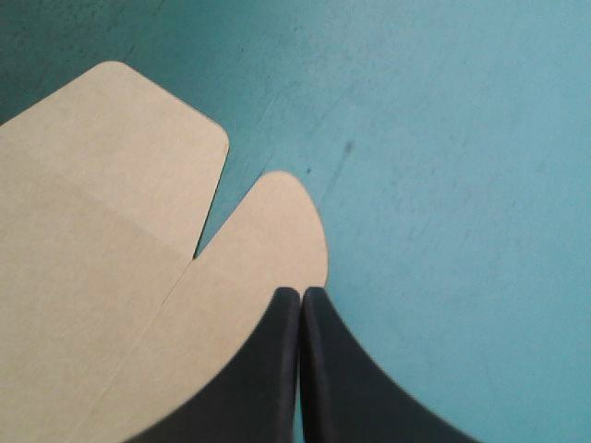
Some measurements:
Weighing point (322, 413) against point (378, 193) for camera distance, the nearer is point (322, 413).
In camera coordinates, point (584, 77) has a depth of 14.6 inches.
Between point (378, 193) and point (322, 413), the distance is 11.6 inches.
